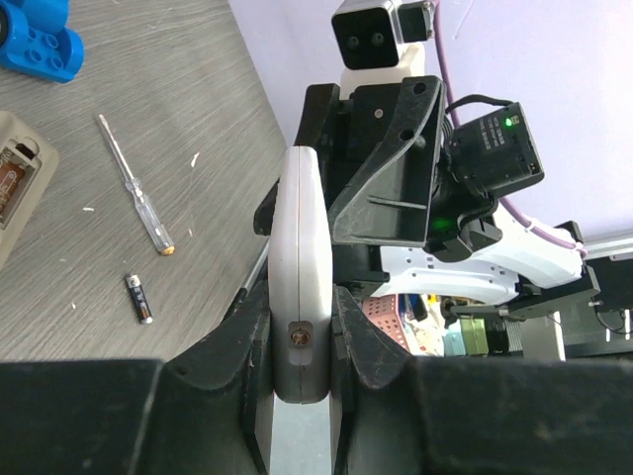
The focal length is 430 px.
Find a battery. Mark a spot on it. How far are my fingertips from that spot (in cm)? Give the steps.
Where the fingertips would meet: pixel (298, 291), depth ~ 14.9 cm
Battery: pixel (134, 284), depth ~ 34.6 cm
Forward = object depth - fingertip depth = 34.6 - 14.9 = 19.7 cm
Right of the fingertips ~ -13.8 cm
Down from the fingertips ~ 1.9 cm
Straight-line distance = sqrt(forward**2 + right**2 + down**2) = sqrt(19.7**2 + (-13.8)**2 + 1.9**2) = 24.1 cm
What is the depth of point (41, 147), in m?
0.278
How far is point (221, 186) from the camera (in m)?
0.517
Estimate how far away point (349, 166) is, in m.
0.277
